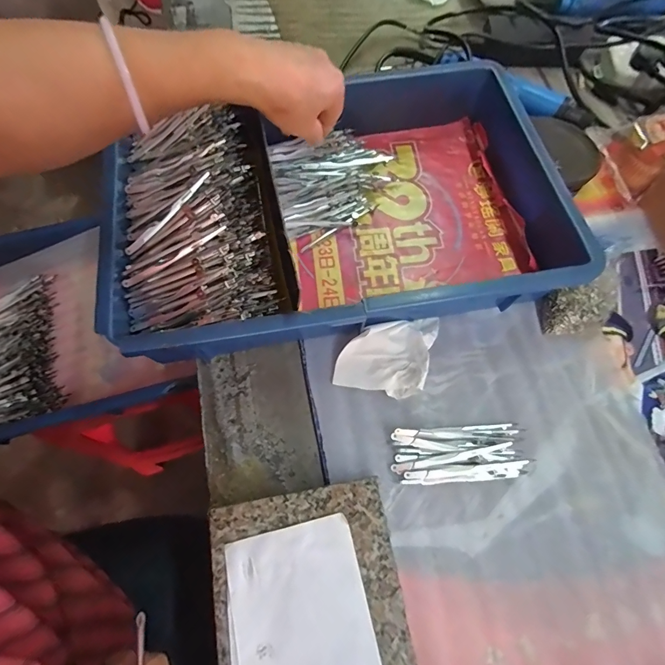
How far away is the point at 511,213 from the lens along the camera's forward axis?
41.4cm

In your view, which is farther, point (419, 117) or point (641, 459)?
point (419, 117)

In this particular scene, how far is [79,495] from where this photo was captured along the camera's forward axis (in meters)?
0.902

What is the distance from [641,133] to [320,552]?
0.540 meters

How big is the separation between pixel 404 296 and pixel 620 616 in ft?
0.980

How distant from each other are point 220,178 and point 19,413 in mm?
408

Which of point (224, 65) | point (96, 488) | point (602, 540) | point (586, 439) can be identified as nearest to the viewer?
point (224, 65)

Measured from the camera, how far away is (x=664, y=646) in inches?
10.98

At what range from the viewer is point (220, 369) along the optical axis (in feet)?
1.178

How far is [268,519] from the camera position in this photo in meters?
0.283

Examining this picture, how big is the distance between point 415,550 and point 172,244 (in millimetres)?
331

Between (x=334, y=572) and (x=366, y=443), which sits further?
(x=366, y=443)

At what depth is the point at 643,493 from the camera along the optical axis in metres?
0.316

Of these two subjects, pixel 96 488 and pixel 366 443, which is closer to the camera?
pixel 366 443

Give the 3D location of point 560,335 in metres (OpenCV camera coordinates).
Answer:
(0.231, 0.003, 0.374)

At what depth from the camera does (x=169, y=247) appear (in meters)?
0.323

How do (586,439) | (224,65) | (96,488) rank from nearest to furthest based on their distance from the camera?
1. (224,65)
2. (586,439)
3. (96,488)

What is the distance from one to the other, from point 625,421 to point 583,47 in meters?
0.496

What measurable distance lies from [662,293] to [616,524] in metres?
0.250

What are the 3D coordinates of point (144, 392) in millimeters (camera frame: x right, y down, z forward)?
(-230, 73, 449)

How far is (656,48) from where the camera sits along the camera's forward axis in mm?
476

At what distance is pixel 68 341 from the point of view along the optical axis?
21.31 inches

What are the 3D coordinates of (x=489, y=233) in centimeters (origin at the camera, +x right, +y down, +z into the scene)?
(17.7, -11.2, 41.7)
